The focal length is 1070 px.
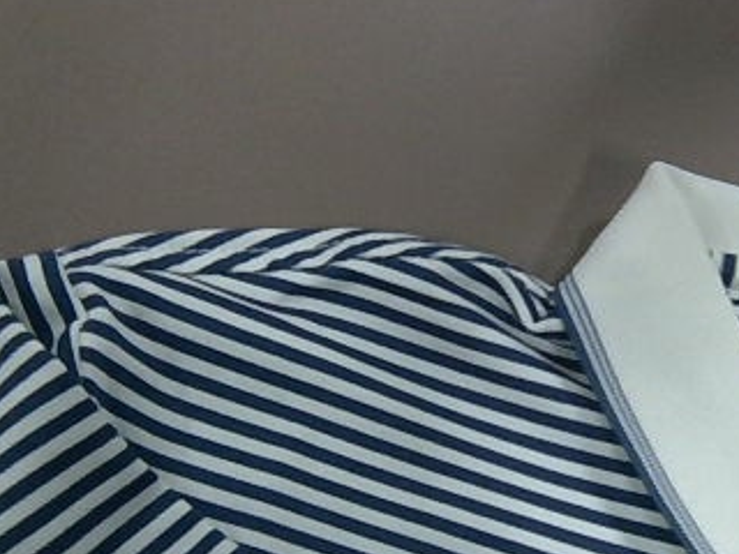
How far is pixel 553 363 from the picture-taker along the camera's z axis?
0.804ft

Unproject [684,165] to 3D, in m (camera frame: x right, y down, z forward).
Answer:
(0.081, -0.029, 0.274)

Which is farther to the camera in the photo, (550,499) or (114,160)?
(114,160)

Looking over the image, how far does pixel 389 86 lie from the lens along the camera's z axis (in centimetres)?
27.4

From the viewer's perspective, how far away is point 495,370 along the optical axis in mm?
242

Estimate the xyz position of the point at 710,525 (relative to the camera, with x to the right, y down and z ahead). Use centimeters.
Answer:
(7.4, 5.4, 22.6)

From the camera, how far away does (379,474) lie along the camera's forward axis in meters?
0.230

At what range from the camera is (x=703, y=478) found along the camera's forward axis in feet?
0.756

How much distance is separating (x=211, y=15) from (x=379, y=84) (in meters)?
0.044

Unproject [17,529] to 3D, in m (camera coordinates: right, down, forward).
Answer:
(-0.068, 0.049, 0.215)

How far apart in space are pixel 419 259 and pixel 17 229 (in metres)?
0.087

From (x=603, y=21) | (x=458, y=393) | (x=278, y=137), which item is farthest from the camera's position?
(x=603, y=21)

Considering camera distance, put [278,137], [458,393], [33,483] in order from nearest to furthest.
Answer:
[33,483] → [458,393] → [278,137]

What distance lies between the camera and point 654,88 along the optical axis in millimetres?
283

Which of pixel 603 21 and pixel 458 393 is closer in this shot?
pixel 458 393

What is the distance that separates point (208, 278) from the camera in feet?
0.802

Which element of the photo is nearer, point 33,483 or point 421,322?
point 33,483

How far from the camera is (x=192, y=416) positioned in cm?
23.1

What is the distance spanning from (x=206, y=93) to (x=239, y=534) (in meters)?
0.107

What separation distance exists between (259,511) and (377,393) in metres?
0.036

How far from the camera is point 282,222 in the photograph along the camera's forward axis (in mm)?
255

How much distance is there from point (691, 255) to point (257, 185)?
0.103 m

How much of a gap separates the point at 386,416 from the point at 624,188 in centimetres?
8.8
